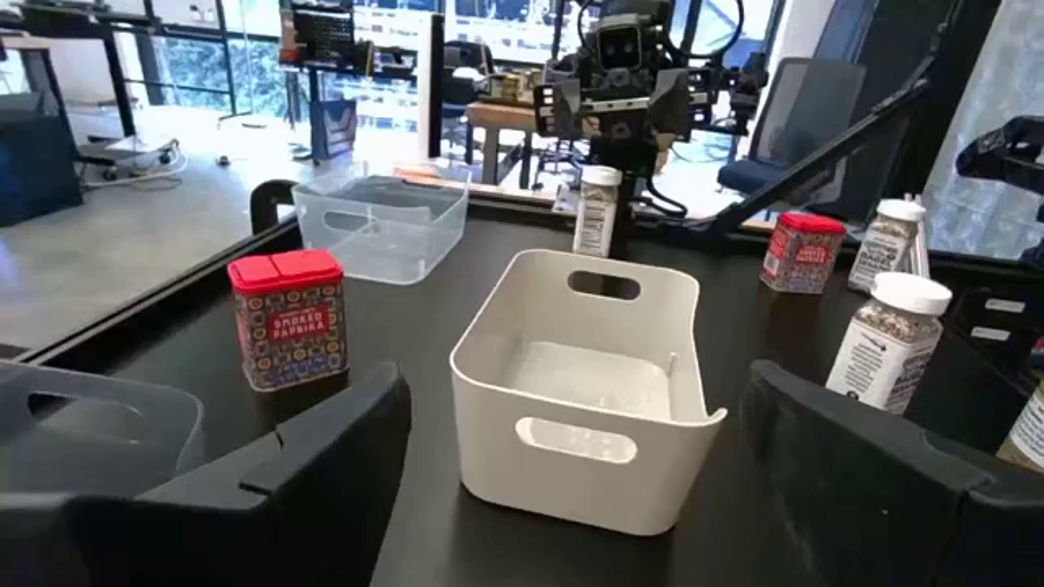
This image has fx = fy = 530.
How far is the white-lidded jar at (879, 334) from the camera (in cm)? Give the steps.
Real size ~ 5.9 cm
Edge pixels: (851, 323), (930, 354)
Size in pixels = sqrt((930 - 851)**2 + (354 - 323)**2) = 85 px
Depth = focal length * real size / size in pixels = 530 * 5.9 / 85 = 36.8 cm
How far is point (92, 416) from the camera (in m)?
0.336
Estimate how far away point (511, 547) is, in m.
0.297
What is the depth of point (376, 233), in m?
0.546
